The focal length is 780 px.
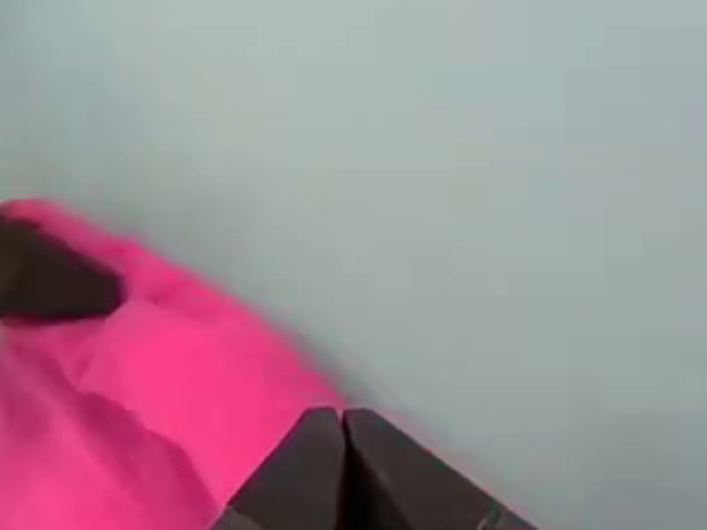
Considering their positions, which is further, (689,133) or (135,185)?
(135,185)

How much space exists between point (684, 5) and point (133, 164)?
0.175 meters

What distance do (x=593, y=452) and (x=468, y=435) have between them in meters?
0.027

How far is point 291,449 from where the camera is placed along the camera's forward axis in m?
0.088

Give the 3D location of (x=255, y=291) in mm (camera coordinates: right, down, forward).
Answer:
(-29, 8, 226)

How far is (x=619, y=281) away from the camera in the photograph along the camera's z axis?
0.182 m

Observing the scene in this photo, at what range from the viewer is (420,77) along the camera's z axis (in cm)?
23.4

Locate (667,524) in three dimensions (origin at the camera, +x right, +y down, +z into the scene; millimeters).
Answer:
(61, 51, 157)

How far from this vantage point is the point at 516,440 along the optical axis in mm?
177

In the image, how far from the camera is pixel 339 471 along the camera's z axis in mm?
84

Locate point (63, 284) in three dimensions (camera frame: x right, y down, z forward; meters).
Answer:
(-0.080, 0.005, 0.205)

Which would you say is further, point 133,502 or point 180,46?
point 180,46

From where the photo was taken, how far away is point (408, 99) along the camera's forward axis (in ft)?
0.762

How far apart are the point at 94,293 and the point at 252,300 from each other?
4.5cm

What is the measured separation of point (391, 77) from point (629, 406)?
0.119 m

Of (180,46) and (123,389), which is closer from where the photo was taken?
(123,389)

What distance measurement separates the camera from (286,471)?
82mm

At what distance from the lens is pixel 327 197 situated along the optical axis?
0.752ft

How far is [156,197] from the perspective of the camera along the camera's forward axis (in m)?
0.259

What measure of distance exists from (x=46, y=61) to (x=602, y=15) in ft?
0.728

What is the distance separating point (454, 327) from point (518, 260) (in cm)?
2.3
